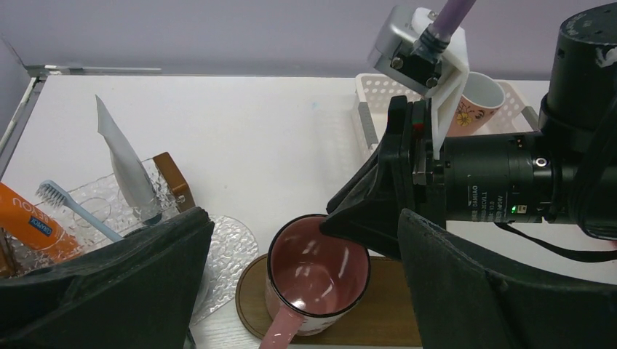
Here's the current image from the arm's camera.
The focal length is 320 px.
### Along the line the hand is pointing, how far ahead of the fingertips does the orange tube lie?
0.061m.

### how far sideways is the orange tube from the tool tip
Left by 0.253m.

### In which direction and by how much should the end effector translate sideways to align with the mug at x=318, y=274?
Right by 0.010m.

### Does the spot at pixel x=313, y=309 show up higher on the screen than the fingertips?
No.

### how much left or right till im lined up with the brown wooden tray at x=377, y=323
Right by 0.077m.

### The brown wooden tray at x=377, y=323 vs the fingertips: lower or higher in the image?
Lower.

